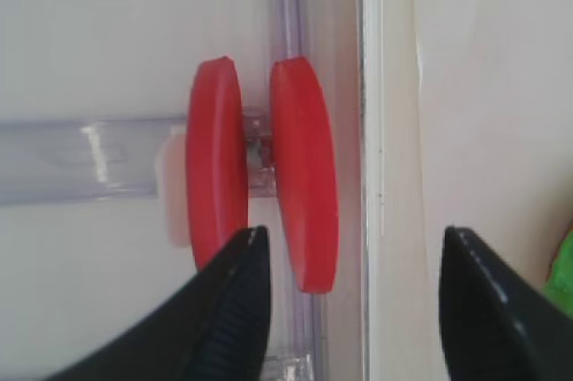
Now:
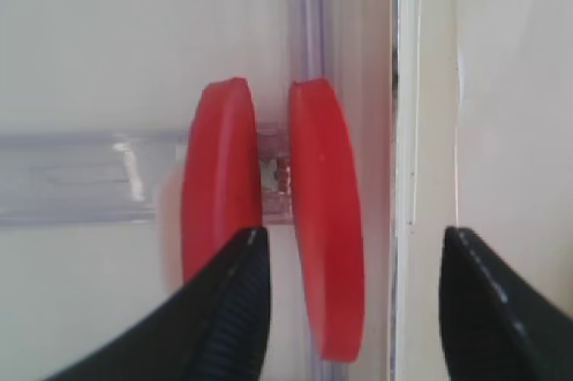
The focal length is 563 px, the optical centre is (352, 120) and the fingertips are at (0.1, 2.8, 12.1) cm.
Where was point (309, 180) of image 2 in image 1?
[291, 148]
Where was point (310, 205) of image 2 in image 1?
[292, 170]
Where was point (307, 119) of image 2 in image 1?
[289, 93]
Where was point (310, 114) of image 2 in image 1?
[292, 89]
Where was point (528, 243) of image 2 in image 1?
[484, 206]
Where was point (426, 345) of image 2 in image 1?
[396, 295]
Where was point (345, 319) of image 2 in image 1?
[321, 260]
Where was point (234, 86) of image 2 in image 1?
[224, 65]
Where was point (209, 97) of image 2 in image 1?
[203, 73]
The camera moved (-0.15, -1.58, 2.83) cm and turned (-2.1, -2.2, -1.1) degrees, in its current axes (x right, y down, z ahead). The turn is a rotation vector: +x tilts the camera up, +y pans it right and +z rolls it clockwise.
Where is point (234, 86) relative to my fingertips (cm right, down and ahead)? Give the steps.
Same point in image 1: (224, 65)
Lens distortion: small
Corrected for the turn = (224, 65) rotated by (2.1, 2.2, 1.1) degrees = (247, 42)
Shift in y = 42 - 86 = -44 px
Pixels from centre = 42 - 120 = -78 px
Depth = (focal length × move down - pixels from centre × move ahead) / shift = (563 × (-1.58) - (-78) × 2.83) / (-44) = (-889.54 - (-220.74)) / (-44) = -668.8 / (-44) = 15.2 cm
Right of the camera = (x - centre x) × depth / focal length = (234 - 352) × 15.2 / 563 = -3.2 cm
Down from the camera = (y - centre y) × depth / focal length = (86 - 120) × 15.2 / 563 = -0.9 cm
From the fingertips = (right, down, depth) - fingertips = (-3.2, -0.9, 15.2) - (0.1, 2.8, 12.1) = (-3.3, -3.7, 3.1) cm
If I closed now, would that point be between the fingertips? no
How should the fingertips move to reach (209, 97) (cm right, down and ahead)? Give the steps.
Same point in image 1: (203, 73)
Lens distortion: small
Corrected for the turn = (203, 73) rotated by (2.1, 2.2, 1.1) degrees = (227, 50)
Shift in y = 50 - 97 = -47 px
Pixels from centre = 50 - 120 = -70 px
Depth = (focal length × move down - pixels from centre × move ahead) / shift = (563 × (-1.58) - (-70) × 2.83) / (-47) = (-889.54 - (-198.1)) / (-47) = -691.44 / (-47) = 14.7 cm
Right of the camera = (x - centre x) × depth / focal length = (209 - 352) × 14.7 / 563 = -3.7 cm
Down from the camera = (y - centre y) × depth / focal length = (97 - 120) × 14.7 / 563 = -0.6 cm
From the fingertips = (right, down, depth) - fingertips = (-3.7, -0.6, 14.7) - (0.1, 2.8, 12.1) = (-3.8, -3.4, 2.6) cm
If I closed now, would that point be between the fingertips? no
